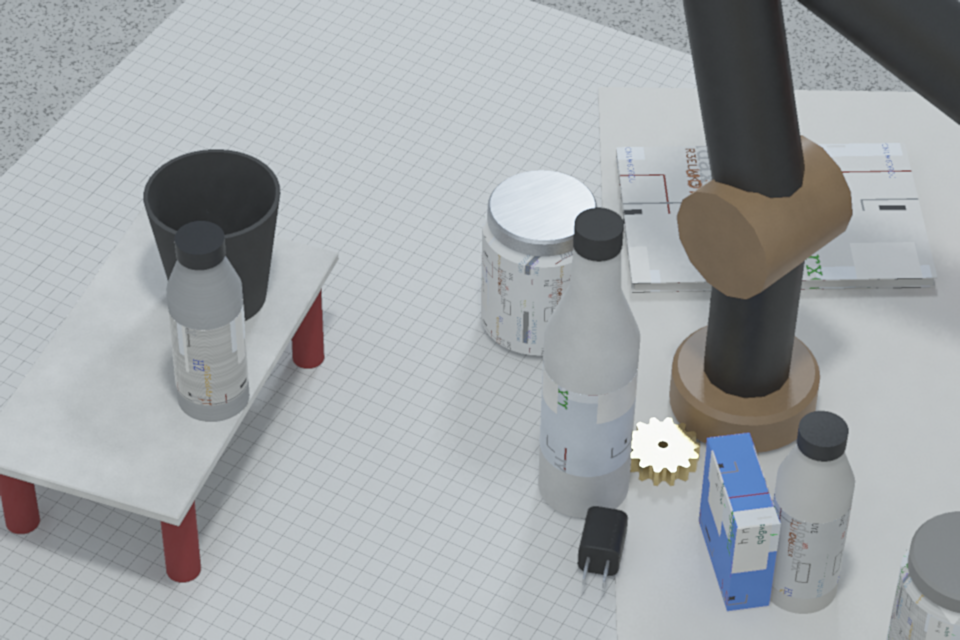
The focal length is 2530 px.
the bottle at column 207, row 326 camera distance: 154 cm
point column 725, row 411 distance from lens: 167 cm
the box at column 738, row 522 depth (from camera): 154 cm
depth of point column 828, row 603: 160 cm
